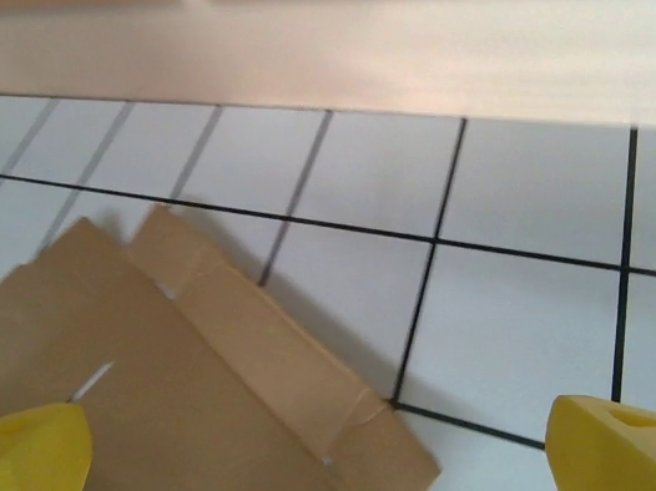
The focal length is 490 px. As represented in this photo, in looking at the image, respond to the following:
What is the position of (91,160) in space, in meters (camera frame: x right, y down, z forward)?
(-0.207, -0.075, 0.420)

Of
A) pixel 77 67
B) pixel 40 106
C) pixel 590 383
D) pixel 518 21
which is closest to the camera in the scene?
pixel 590 383

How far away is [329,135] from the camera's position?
14.33 inches

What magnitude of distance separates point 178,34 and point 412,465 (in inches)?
12.69

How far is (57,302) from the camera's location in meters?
0.35

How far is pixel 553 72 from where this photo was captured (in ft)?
0.95

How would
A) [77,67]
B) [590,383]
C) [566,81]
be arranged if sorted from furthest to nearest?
[77,67] → [566,81] → [590,383]

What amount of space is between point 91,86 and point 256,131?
0.607 ft

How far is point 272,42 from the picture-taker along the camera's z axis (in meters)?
0.33

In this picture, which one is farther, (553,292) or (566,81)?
(566,81)

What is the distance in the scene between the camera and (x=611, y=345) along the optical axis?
25.0cm

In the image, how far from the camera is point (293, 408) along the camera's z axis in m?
0.27

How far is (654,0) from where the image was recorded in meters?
0.24

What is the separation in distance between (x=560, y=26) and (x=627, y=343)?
0.17m

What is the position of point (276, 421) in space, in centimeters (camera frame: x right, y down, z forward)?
(-2.9, 9.7, 27.1)

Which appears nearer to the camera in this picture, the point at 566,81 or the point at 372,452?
the point at 372,452

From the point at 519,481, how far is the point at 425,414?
51mm

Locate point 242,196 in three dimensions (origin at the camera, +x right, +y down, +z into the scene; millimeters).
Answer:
(-62, -36, 356)

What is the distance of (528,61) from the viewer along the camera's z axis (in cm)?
28.9

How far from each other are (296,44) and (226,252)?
14.8 centimetres

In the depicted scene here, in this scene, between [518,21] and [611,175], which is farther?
[611,175]

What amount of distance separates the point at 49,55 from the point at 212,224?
0.24m

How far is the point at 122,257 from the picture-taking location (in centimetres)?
35.6
